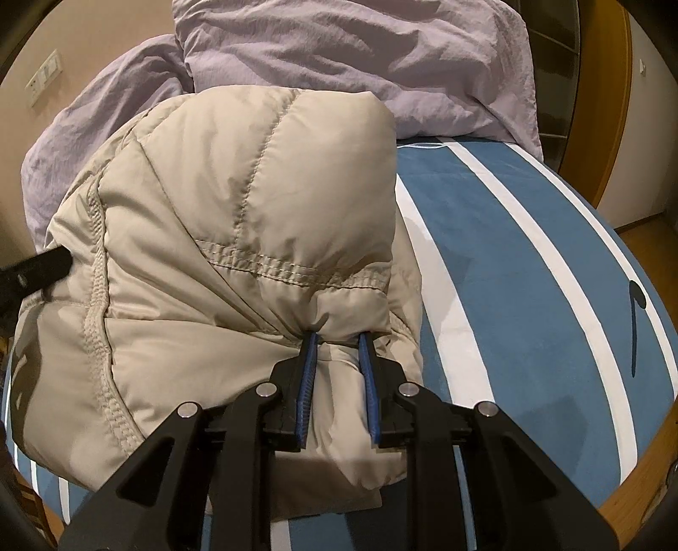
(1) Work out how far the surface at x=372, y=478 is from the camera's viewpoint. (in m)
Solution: Looks like 0.070 m.
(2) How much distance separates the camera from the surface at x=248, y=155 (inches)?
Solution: Around 3.8 in.
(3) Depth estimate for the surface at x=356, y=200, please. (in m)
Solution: The surface at x=356, y=200 sits about 0.103 m away.
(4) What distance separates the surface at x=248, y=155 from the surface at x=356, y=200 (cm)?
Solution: 4.9 cm or so.
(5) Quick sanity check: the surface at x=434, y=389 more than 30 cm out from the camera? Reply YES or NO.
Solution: NO
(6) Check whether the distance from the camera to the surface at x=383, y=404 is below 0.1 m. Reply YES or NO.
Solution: YES
